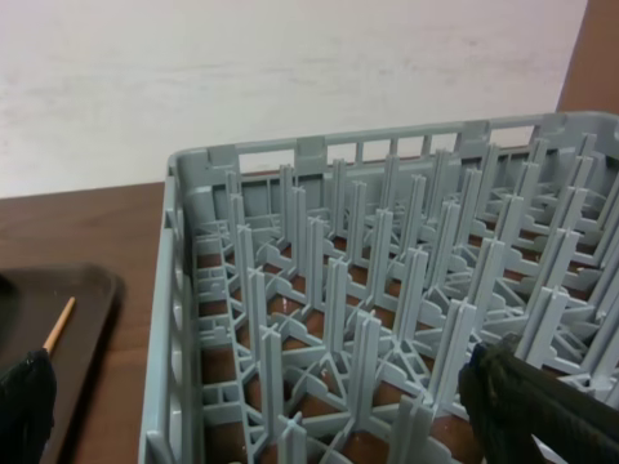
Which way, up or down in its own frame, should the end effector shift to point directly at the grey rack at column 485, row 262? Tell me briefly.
It's down in the gripper's frame.

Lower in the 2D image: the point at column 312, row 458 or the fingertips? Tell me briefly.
The point at column 312, row 458 is lower in the 2D image.

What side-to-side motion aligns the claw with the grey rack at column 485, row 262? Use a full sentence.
The side offset from the fingertips to the grey rack at column 485, row 262 works out to 15.5 centimeters right.

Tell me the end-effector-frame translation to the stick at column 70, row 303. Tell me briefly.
It's 16.4 centimeters left, 14.4 centimeters down and 24.0 centimeters forward.

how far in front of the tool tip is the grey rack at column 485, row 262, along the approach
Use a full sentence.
The fingertips would draw level with the grey rack at column 485, row 262 after a forward move of 17.2 centimeters.

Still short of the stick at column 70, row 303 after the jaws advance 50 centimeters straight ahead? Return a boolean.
false

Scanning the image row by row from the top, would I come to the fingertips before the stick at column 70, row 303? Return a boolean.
False.

